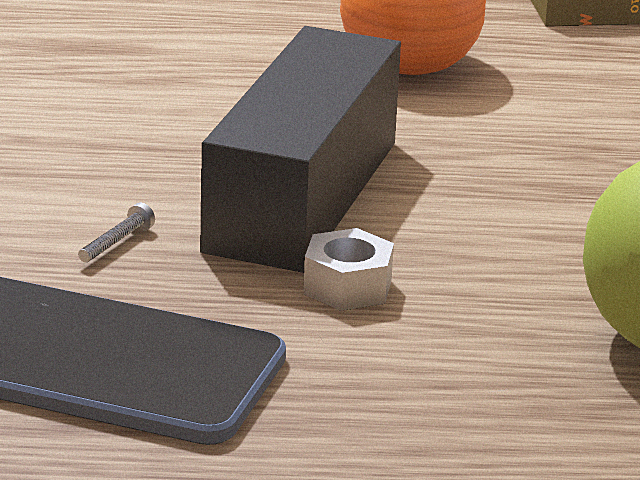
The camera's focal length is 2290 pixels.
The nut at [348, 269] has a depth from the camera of 34.4 inches.
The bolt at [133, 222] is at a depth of 36.2 inches.
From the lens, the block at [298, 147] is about 35.1 inches away.
